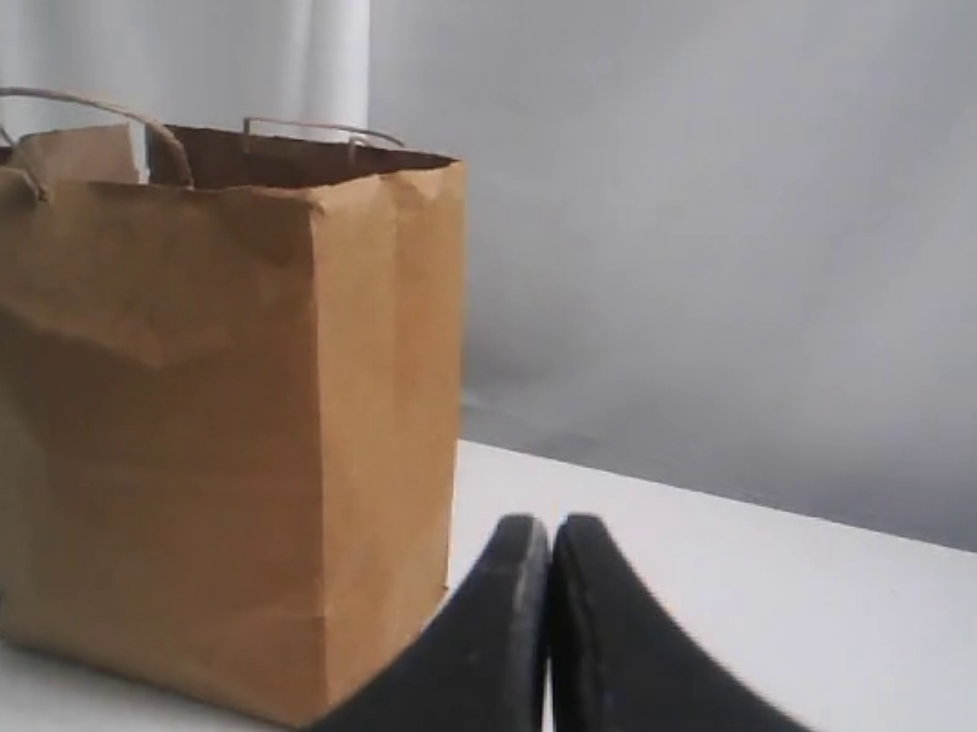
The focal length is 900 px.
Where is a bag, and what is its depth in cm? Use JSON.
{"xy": [210, 377], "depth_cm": 39.9}
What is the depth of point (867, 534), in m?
0.715
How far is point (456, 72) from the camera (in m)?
0.836
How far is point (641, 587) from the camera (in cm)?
9.3
